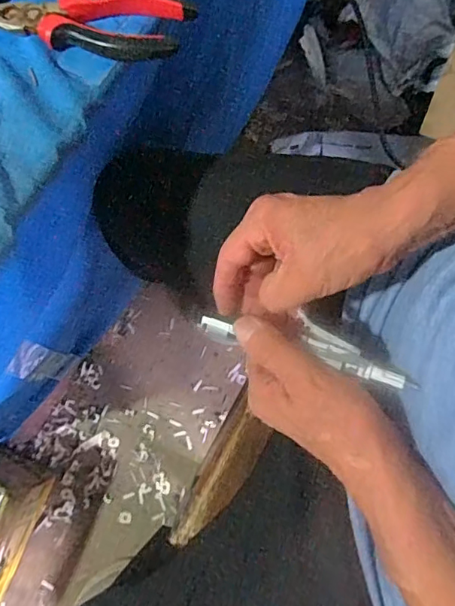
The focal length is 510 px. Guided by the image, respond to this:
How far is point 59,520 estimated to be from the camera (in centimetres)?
89.3

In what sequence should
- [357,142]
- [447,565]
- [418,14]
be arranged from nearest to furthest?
1. [447,565]
2. [418,14]
3. [357,142]

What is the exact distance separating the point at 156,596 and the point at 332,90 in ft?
2.78

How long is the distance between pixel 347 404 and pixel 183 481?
0.66 meters

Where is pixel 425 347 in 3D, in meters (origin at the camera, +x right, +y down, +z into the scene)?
(0.118, 0.024, 0.325)

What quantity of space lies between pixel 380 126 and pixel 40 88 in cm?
78.4

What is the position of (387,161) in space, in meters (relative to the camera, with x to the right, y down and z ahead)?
(0.315, -0.285, 1.002)

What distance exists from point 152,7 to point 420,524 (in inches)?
14.85

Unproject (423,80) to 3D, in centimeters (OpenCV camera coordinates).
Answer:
(36.4, -41.8, 92.8)

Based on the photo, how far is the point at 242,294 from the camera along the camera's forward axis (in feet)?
1.18

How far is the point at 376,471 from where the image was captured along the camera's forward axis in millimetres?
308

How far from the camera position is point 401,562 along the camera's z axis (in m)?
0.30

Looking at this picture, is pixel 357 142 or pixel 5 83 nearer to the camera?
pixel 5 83

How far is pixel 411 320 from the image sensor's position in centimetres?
33.9

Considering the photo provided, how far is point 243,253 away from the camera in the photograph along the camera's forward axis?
0.34 meters

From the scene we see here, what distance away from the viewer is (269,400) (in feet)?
1.10

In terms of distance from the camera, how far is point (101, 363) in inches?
36.86

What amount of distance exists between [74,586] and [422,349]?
31.13 inches

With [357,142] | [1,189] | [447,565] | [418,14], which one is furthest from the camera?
[357,142]

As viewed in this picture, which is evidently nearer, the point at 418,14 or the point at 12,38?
the point at 12,38

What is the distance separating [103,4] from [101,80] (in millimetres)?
59

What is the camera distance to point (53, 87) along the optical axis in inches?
13.85

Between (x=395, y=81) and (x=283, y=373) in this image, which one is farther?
(x=395, y=81)
